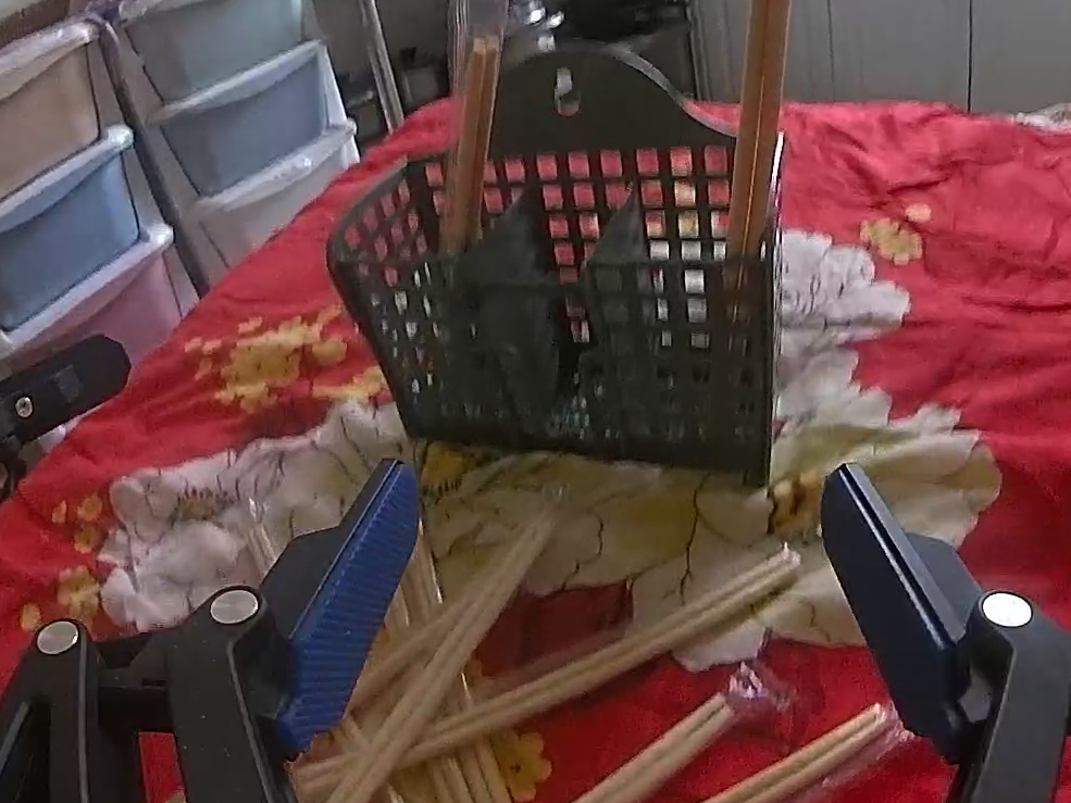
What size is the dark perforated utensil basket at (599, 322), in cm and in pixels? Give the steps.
Actual size ~ 16.9 cm
Edges: (536, 449), (590, 47)
Size in the image = sqrt((590 - 536)**2 + (449 - 47)**2) = 406 px
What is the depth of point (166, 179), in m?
0.81
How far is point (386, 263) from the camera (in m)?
0.25
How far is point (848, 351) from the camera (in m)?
0.31
